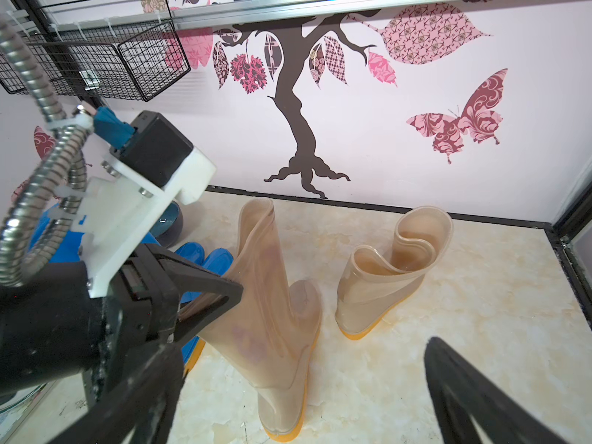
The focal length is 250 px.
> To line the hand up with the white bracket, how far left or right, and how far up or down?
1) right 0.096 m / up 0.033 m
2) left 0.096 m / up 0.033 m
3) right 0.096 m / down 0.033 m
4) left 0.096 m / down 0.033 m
2
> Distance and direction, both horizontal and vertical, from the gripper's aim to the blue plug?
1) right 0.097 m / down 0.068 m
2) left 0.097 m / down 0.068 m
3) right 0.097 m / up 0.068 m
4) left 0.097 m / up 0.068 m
4
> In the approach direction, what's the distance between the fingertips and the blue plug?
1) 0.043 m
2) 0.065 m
2
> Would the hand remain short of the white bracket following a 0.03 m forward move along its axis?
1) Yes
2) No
1
